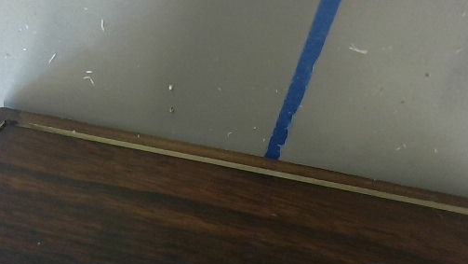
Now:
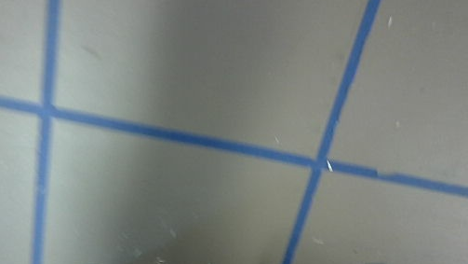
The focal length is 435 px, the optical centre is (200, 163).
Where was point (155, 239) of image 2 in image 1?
[76, 33]
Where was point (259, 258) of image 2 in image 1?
[249, 79]
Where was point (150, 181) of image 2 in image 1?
out of view
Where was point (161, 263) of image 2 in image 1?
[92, 77]
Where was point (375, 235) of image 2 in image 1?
[466, 47]
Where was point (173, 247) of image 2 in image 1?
[107, 50]
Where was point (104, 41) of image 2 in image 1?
out of view
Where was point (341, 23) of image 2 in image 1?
out of view
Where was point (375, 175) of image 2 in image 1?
out of view
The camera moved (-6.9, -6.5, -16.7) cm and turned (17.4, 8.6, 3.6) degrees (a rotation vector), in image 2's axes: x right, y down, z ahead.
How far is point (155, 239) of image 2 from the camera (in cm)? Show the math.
Match in image 1: (76, 33)
Lens distortion: small
With the camera's turn undone = (76, 33) rotated by (-17.4, -8.6, -3.6) degrees = (4, 176)
Disparity in x = 4 − 155 = -151 px
Pixels from centre = 4 − 200 = -196 px
Depth = (focal length × move right − pixels from centre × move ahead) ÷ disparity = (435 × (-6.9) − (-196) × (-16.7)) ÷ (-151) = (-3001.5 − 3273.2) ÷ (-151) = -6274.7 ÷ (-151) = 41.6 cm
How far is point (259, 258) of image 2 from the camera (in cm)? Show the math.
Match in image 1: (249, 79)
Lens distortion: small
With the camera's turn undone = (249, 79) rotated by (-17.4, -8.6, -3.6) degrees = (182, 212)
Disparity in x = 182 − 259 = -77 px
Pixels from centre = 182 − 200 = -18 px
Depth = (focal length × move right − pixels from centre × move ahead) ÷ disparity = (435 × (-6.9) − (-18) × (-16.7)) ÷ (-77) = (-3001.5 − 300.6) ÷ (-77) = -3302.1 ÷ (-77) = 42.9 cm
